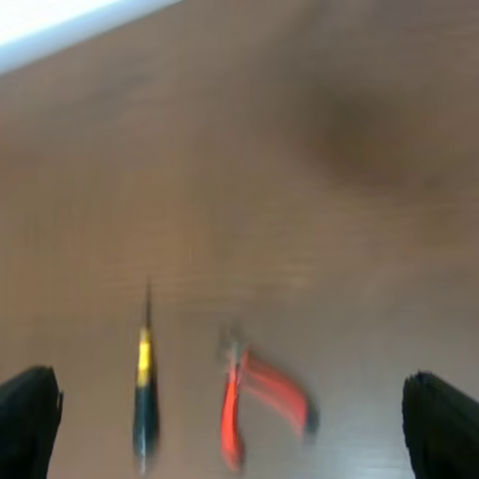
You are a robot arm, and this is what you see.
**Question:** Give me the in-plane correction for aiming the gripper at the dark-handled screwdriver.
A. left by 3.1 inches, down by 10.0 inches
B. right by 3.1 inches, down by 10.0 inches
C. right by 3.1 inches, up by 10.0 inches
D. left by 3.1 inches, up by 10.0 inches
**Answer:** A

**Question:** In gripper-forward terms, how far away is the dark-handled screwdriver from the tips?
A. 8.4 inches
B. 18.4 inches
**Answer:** A

